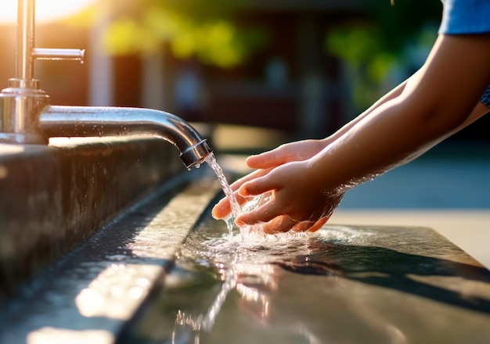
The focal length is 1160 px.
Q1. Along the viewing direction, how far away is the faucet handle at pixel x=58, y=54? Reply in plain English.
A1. 1.27m or so.

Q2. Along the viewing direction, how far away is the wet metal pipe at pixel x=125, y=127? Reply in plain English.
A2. 1.27m or so.

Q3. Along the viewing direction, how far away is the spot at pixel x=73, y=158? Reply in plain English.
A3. 1.23m or so.

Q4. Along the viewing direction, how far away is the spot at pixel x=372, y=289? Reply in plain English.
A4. 1.10m or so.

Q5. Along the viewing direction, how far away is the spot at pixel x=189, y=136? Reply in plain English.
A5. 1.26m or so.

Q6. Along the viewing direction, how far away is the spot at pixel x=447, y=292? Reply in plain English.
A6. 1.10m or so.

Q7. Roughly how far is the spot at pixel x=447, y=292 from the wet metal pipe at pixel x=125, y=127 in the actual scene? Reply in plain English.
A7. Roughly 0.40m.

